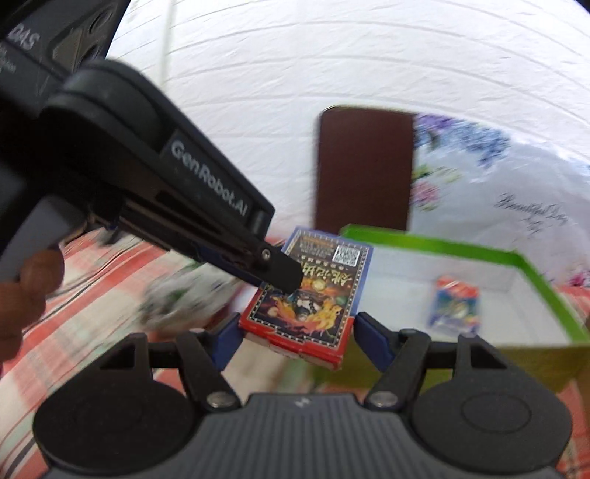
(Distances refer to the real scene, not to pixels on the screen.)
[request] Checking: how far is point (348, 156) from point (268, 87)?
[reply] 7.9 in
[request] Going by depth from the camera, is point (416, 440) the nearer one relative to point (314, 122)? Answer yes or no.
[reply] yes
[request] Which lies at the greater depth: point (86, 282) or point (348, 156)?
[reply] point (348, 156)
